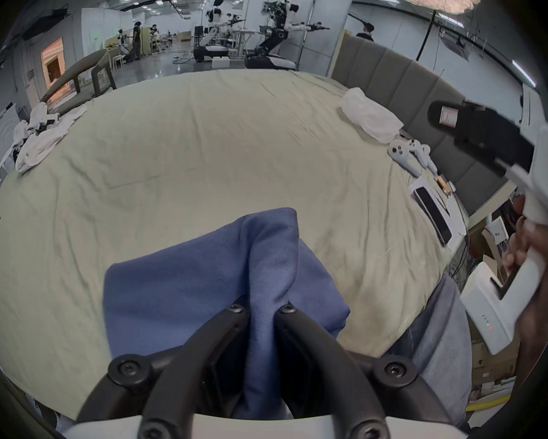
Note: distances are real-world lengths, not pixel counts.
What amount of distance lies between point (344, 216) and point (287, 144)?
19.0cm

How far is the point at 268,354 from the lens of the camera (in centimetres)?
7.7

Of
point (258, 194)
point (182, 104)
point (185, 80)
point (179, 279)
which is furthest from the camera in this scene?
point (185, 80)

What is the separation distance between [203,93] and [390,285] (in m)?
0.69

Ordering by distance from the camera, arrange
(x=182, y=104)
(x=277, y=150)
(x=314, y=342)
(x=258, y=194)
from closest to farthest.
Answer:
(x=314, y=342), (x=258, y=194), (x=277, y=150), (x=182, y=104)

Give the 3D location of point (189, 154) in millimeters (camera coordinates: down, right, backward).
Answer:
(-117, -150, -284)

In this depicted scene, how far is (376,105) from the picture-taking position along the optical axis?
51.3 cm

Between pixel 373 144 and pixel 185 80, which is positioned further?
pixel 185 80

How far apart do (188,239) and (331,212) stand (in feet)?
0.70

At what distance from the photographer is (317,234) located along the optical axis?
248 millimetres

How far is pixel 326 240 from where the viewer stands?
9.69 inches

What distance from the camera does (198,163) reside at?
276mm

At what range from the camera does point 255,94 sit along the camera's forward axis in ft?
1.60

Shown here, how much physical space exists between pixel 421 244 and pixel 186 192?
446mm

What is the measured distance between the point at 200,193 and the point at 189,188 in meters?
0.02

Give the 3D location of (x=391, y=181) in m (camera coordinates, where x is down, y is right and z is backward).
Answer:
(-0.093, 0.288, -0.372)

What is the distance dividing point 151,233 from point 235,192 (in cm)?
13.2

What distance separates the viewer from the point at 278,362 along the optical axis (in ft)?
0.25

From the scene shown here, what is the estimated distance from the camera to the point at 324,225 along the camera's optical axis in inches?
10.22

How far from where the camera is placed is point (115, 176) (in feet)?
0.75

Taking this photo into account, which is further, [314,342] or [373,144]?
[373,144]

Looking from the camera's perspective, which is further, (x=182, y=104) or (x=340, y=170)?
(x=182, y=104)

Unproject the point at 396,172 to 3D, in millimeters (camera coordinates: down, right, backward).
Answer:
(-124, 333, -403)
